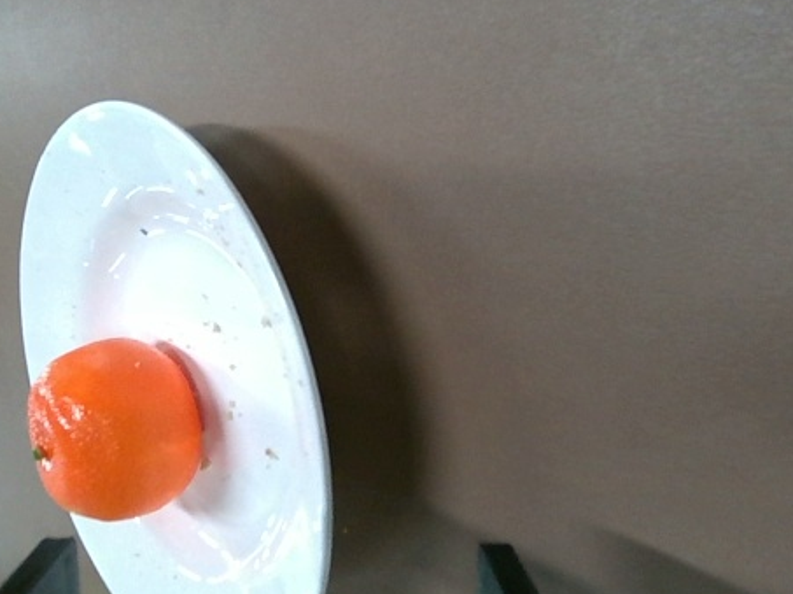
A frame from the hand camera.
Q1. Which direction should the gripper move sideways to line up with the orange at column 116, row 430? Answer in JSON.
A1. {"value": "left"}

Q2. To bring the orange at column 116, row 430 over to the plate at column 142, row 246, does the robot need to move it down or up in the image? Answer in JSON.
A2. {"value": "up"}

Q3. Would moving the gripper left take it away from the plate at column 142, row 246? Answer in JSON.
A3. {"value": false}

